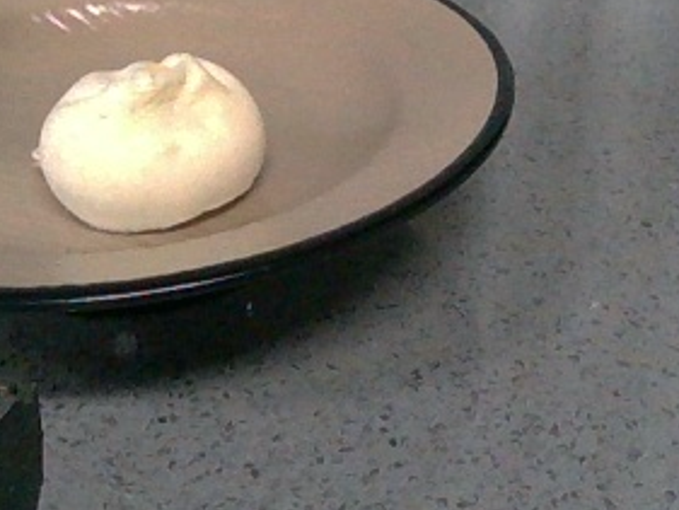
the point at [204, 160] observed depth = 239 mm
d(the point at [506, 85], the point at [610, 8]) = 241 mm
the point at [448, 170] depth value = 225 mm
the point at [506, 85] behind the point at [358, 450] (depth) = 41 mm
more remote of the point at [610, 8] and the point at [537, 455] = the point at [610, 8]
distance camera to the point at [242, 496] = 208 mm
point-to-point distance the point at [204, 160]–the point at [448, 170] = 61 mm
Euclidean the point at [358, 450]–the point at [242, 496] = 29 mm
